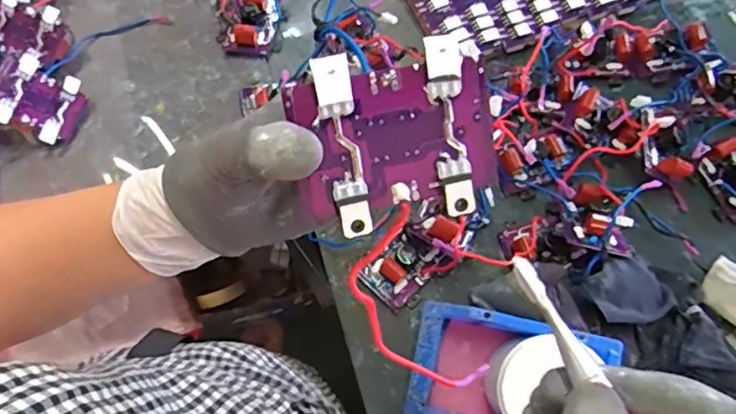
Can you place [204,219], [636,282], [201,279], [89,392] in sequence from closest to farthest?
[89,392]
[204,219]
[636,282]
[201,279]

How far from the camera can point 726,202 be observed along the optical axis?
659 mm

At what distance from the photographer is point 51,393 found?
0.23 metres

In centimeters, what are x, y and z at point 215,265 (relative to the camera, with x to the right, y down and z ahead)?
(-27.7, 10.6, 102.0)

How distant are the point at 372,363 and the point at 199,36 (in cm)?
47.8

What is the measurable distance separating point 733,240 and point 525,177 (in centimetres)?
23.8

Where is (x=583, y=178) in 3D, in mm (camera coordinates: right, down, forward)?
(241, -32, 646)

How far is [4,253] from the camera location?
1.040 feet

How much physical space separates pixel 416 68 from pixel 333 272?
1.308 ft

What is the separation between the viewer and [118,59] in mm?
739

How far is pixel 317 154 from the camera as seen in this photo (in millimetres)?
250

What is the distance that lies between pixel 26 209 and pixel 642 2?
29.69 inches

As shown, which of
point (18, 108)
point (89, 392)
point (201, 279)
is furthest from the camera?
point (201, 279)

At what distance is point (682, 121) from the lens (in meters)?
0.65

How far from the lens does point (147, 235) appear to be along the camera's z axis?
12.60 inches

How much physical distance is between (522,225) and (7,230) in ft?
1.66

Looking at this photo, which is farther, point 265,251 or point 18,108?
point 265,251

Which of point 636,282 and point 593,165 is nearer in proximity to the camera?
point 636,282

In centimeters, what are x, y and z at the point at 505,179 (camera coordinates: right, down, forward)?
(16.0, -3.2, 66.5)

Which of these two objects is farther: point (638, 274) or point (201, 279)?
point (201, 279)

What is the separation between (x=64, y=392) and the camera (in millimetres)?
238

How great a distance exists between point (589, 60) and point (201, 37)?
0.50 meters

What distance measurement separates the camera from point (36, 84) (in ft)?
2.17
